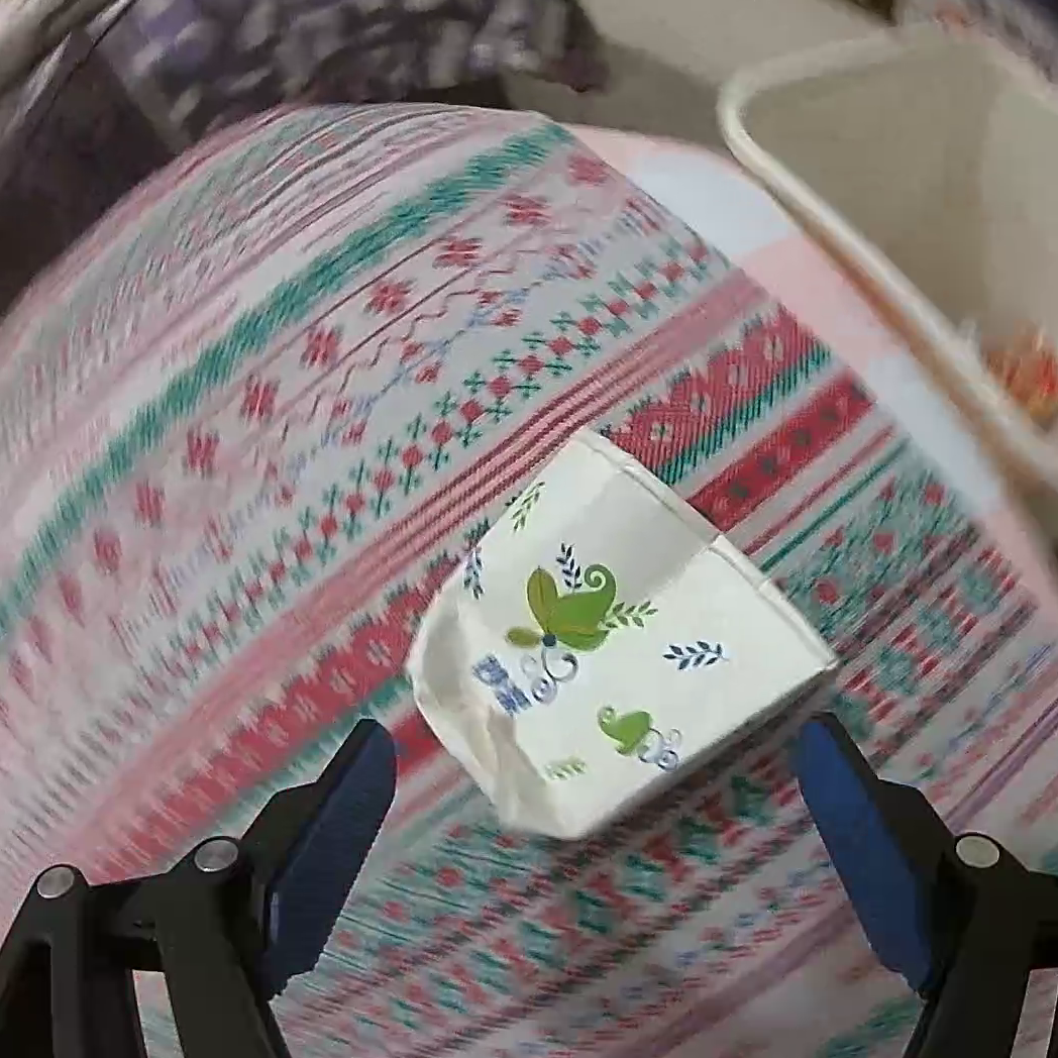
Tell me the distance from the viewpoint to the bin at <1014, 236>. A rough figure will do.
294 mm
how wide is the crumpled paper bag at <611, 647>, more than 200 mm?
No
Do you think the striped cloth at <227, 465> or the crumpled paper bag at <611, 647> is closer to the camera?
The crumpled paper bag
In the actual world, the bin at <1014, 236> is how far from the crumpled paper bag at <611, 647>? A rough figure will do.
388 mm
